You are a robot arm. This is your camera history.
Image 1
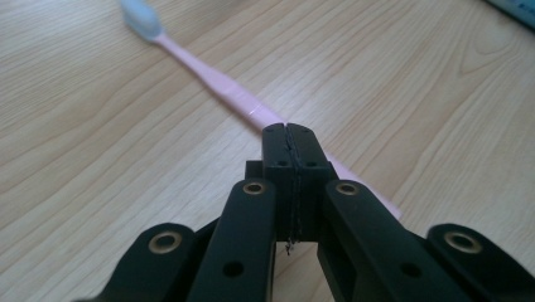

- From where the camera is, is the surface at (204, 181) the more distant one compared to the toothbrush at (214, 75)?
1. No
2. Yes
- 1
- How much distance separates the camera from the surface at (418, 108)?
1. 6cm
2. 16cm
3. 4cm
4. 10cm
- 2
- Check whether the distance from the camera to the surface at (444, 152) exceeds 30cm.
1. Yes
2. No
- 2
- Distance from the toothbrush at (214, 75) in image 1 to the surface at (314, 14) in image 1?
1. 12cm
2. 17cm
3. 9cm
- 3
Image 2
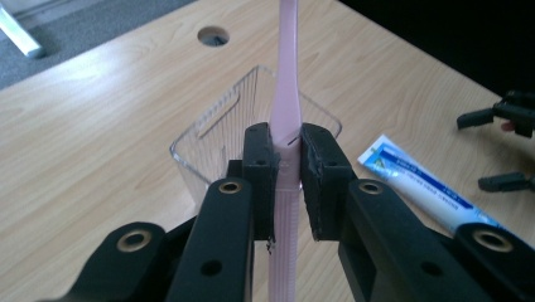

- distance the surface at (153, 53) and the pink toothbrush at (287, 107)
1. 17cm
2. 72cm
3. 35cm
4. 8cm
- 3
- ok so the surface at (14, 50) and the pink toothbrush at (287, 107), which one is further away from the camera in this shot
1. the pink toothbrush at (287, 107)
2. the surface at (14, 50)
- 2
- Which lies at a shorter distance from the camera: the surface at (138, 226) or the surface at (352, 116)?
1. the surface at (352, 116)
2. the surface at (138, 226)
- 2
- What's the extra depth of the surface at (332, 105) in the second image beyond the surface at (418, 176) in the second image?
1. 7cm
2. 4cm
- 1
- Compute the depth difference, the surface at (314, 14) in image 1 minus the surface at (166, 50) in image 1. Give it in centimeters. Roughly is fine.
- 3cm
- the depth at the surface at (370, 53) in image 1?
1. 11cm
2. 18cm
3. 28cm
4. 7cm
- 2
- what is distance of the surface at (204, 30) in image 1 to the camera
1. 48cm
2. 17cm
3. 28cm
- 2
